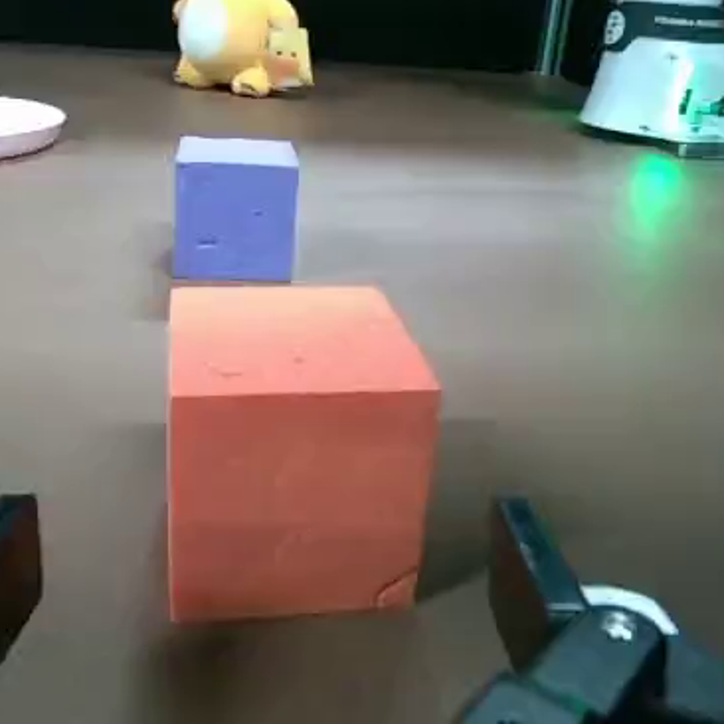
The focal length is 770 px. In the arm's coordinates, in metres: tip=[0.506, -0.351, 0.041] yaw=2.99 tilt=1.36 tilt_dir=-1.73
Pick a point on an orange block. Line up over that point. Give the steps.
Orange block: pixel (303, 392)
Going straight down, the gripper lands at: (263, 671)
Gap right in the picture: about 0.005 m
Gap up in the picture: about 0.017 m
Picture right, in the arm's axes = (cos(yaw), sin(yaw)) = (cos(2.99), sin(2.99)) = (-0.989, 0.151)
Picture up, in the arm's axes = (-sin(yaw), cos(yaw)) = (-0.151, -0.989)
Move = gap right * picture right + gap up * picture up = 0.005 * (-0.989, 0.151) + 0.017 * (-0.151, -0.989) = (-0.008, -0.016) m
Target = tip + move = (0.506, -0.351) + (-0.008, -0.016) = (0.498, -0.367) m
Length of the move = sqrt((-0.008)^2 + (-0.016)^2) = 0.018 m
Lined up already (within 0.02 m)? 0.018 < 0.02, so yes
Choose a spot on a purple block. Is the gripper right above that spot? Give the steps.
Purple block: pixel (234, 184)
Going straight down, the gripper lands at: (263, 671)
Gap right in the picture: about -0.033 m
Gap up in the picture: about 0.232 m
Picture right, in the arm's axes = (cos(yaw), sin(yaw)) = (cos(2.99), sin(2.99)) = (-0.989, 0.151)
Picture up, in the arm's axes = (-sin(yaw), cos(yaw)) = (-0.151, -0.989)
Move = gap right * picture right + gap up * picture up = -0.033 * (-0.989, 0.151) + 0.232 * (-0.151, -0.989) = (-0.002, -0.234) m
Target = tip + move = (0.506, -0.351) + (-0.002, -0.234) = (0.504, -0.585) m
Length of the move = sqrt((-0.002)^2 + (-0.234)^2) = 0.234 m
Lined up (within 0.02 m)? 0.234 >= 0.02, so no
